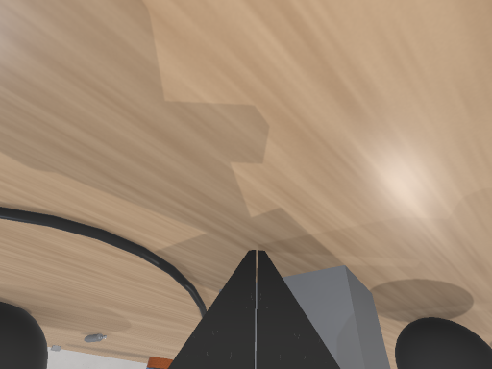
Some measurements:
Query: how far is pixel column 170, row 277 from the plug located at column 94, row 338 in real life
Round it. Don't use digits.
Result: Twenty-five centimetres
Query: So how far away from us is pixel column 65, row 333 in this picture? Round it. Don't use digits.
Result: Thirty-four centimetres
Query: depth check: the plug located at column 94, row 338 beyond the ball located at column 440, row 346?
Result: Yes
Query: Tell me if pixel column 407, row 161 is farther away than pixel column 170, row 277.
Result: No
